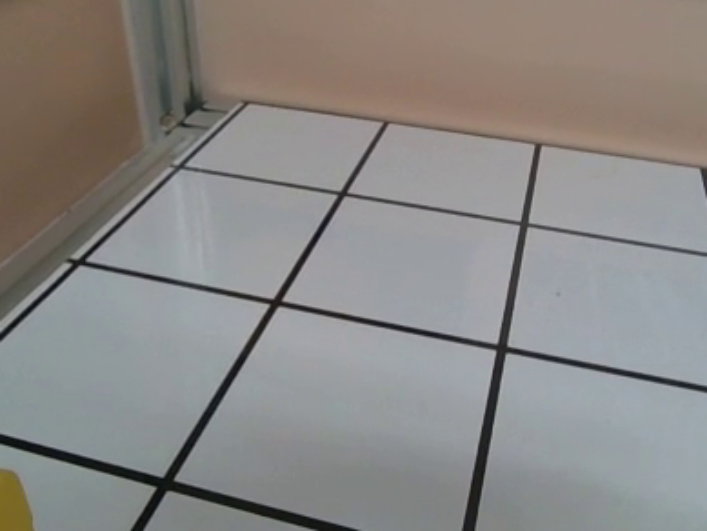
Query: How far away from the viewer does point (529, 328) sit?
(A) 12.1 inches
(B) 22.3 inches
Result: A
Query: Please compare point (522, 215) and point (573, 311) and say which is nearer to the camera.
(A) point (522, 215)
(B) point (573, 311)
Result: B
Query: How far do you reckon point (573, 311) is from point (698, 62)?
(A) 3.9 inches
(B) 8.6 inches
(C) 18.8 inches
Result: B
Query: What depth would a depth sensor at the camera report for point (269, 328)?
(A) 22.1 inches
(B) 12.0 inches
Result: B
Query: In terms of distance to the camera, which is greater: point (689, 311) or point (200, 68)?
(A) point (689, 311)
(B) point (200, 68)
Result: B
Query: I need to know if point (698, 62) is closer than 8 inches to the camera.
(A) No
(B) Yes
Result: A
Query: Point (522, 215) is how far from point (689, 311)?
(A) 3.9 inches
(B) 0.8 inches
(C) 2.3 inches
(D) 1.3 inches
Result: A
